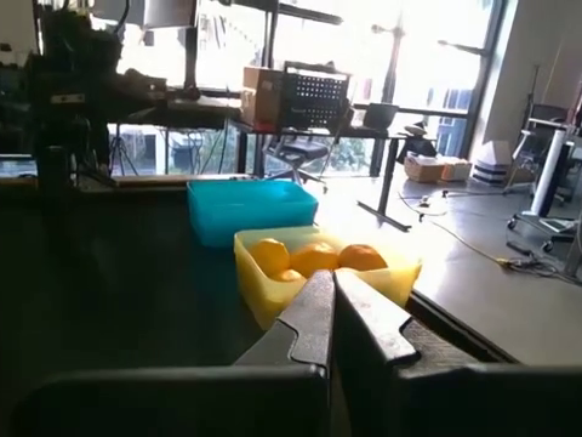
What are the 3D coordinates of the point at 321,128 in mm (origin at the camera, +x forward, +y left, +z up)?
(2639, -208, 603)

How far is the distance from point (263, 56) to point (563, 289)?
8.769 feet

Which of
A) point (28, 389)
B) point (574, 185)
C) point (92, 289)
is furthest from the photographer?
point (574, 185)

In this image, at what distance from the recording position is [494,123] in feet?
15.639

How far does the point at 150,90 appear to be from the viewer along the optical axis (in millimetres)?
591

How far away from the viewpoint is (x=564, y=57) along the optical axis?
14.208 ft

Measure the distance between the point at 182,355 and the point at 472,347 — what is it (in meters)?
0.274

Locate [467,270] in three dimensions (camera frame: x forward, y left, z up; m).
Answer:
(2.631, -1.192, -0.348)

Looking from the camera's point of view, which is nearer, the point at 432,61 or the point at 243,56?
the point at 243,56

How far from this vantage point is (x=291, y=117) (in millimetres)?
2535

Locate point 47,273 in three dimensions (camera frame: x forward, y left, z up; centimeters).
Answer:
(44.5, 27.2, -6.2)

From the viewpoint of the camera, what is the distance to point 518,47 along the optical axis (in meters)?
4.526

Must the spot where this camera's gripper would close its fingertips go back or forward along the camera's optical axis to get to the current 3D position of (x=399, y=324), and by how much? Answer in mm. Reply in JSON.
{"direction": "back", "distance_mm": 37}

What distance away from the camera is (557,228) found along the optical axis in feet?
11.069

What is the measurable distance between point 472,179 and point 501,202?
741mm

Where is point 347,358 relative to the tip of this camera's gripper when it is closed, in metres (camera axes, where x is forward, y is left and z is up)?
(-0.025, 0.001, -0.011)

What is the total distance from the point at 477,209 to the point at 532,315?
7.149 feet

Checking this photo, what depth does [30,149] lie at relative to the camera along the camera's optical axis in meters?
0.617

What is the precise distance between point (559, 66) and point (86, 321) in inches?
214.96

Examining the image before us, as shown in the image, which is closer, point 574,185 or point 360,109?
point 360,109

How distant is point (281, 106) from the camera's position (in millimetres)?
2486

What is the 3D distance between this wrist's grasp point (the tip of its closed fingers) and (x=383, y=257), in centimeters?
37.4

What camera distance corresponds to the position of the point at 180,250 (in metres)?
0.540

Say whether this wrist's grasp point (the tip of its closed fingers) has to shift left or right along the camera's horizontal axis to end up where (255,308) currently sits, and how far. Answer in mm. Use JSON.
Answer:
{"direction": "left", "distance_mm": 48}

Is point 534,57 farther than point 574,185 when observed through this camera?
Yes

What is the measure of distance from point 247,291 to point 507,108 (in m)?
5.289

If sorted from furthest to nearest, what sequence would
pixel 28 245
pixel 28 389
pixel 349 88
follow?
pixel 349 88
pixel 28 245
pixel 28 389
